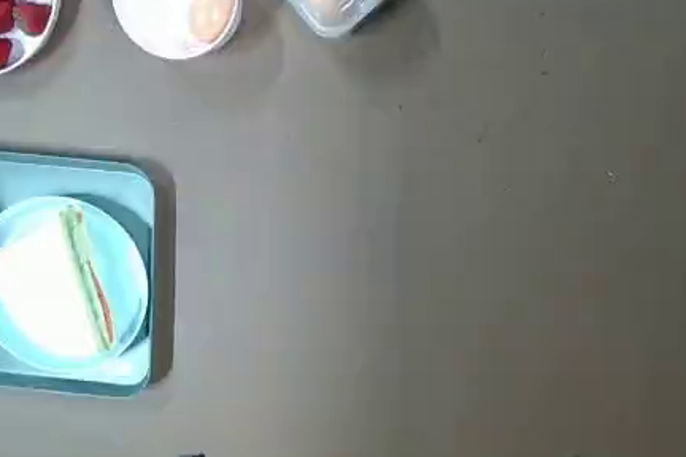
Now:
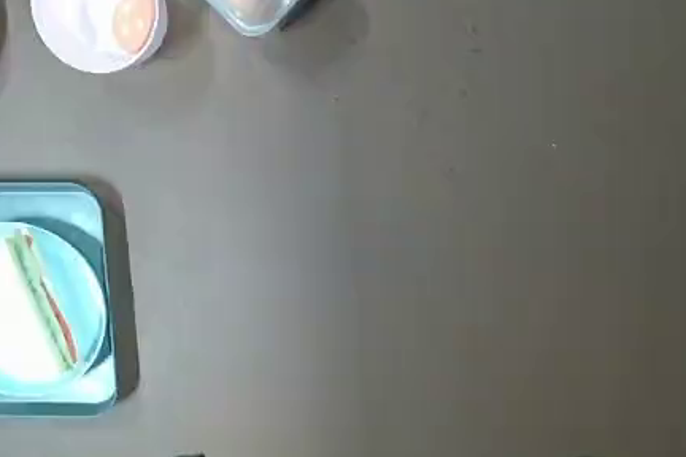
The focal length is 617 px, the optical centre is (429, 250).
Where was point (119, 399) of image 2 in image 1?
[151, 382]
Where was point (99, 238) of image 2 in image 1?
[148, 222]
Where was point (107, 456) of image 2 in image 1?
[131, 439]
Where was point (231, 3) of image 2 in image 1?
[309, 3]
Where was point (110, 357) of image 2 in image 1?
[147, 340]
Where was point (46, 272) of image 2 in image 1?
[93, 250]
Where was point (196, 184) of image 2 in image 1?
[251, 177]
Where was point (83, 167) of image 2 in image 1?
[141, 150]
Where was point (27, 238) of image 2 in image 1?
[78, 215]
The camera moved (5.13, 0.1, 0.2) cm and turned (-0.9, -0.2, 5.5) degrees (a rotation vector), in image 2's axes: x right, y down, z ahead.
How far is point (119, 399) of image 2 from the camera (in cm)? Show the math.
Match in image 1: (151, 382)
Lens distortion: small
Without the rotation = (151, 382) rotated by (0.9, 0.2, -5.5) degrees = (168, 397)
Parallax in x = 168 - 119 = 49 px
Pixels from centre = 168 - 429 = -261 px
Depth = (focal length * move right - pixels from centre * move ahead) / parallax = (617 * 5.13 - (-261) * 0.2) / 49 = (3165.21 - (-52.2)) / 49 = 3217.41 / 49 = 65.7 cm
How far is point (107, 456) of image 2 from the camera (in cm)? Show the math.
Match in image 1: (131, 439)
Lens distortion: small
Without the rotation = (131, 439) rotated by (0.9, 0.2, -5.5) degrees = (154, 456)
Parallax in x = 154 - 107 = 47 px
Pixels from centre = 154 - 429 = -275 px
Depth = (focal length * move right - pixels from centre * move ahead) / parallax = (617 * 5.13 - (-275) * 0.2) / 47 = (3165.21 - (-55)) / 47 = 3220.21 / 47 = 68.5 cm
